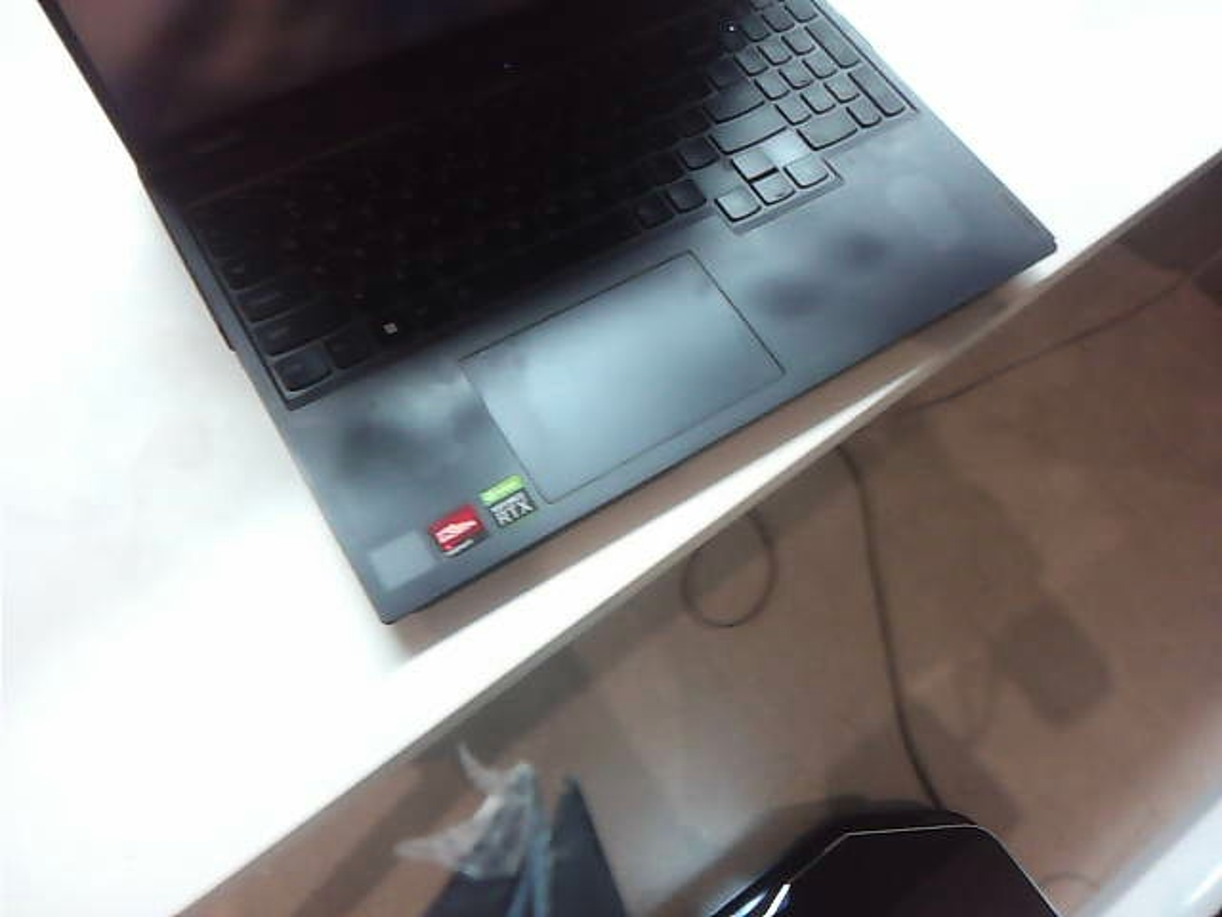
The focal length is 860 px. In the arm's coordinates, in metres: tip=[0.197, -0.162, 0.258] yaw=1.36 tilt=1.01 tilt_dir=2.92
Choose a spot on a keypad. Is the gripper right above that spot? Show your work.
Keypad: pixel (793, 96)
Going straight down, the gripper lands at: (575, 899)
Gap right in the picture ≈ 0.093 m
Gap up in the picture ≈ 0.370 m
Picture right, in the arm's axes = (cos(yaw), sin(yaw)) = (cos(1.36), sin(1.36)) = (0.209, 0.978)
Picture up, in the arm's axes = (-sin(yaw), cos(yaw)) = (-0.978, 0.209)
Move = gap right × picture right + gap up × picture up = 0.093 × (0.209, 0.978) + 0.370 × (-0.978, 0.209) = (-0.342, 0.168) m
Goal = tip + move = (0.197, -0.162) + (-0.342, 0.168) = (-0.145, 0.006) m
Distance to move = √((-0.342)² + 0.168²) = 0.381 m
Lined up (within 0.02 m)? 0.381 ≥ 0.02, so no
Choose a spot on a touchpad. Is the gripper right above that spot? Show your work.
Touchpad: pixel (621, 373)
Going straight down, the gripper lands at: (575, 899)
Gap right in the picture ≈ 0.009 m
Gap up in the picture ≈ 0.199 m
Picture right, in the arm's axes = (cos(yaw), sin(yaw)) = (cos(1.36), sin(1.36)) = (0.209, 0.978)
Picture up, in the arm's axes = (-sin(yaw), cos(yaw)) = (-0.978, 0.209)
Move = gap right × picture right + gap up × picture up = 0.009 × (0.209, 0.978) + 0.199 × (-0.978, 0.209) = (-0.193, 0.050) m
Goal = tip + move = (0.197, -0.162) + (-0.193, 0.050) = (0.004, -0.112) m
Distance to move = √((-0.193)² + 0.050²) = 0.199 m
Lined up (within 0.02 m)? 0.199 ≥ 0.02, so no
